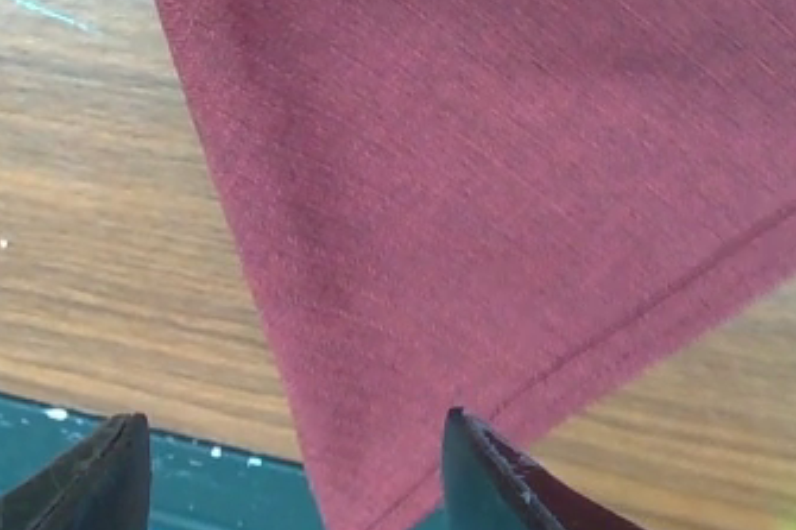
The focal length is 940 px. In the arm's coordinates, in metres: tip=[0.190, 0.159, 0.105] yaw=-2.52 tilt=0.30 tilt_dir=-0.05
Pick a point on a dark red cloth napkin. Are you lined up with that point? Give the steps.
Dark red cloth napkin: pixel (564, 32)
Spot straight below the gripper: (392, 146)
Offset right in the picture ≈ 0.034 m
Offset up in the picture ≈ 0.032 m
Picture right, in the arm's axes = (cos(yaw), sin(yaw)) = (cos(-2.52), sin(-2.52)) = (-0.813, -0.582)
Picture up, in the arm's axes = (-sin(yaw), cos(yaw)) = (0.582, -0.813)
Move = offset right × picture right + offset up × picture up = 0.034 × (-0.813, -0.582) + 0.032 × (0.582, -0.813) = (-0.009, -0.046) m
Goal = tip + move = (0.190, 0.159) + (-0.009, -0.046) = (0.181, 0.113) m
Length of the move = √((-0.009)² + (-0.046)²) = 0.047 m
Lined up (within 0.02 m)? 0.047 ≥ 0.02, so no
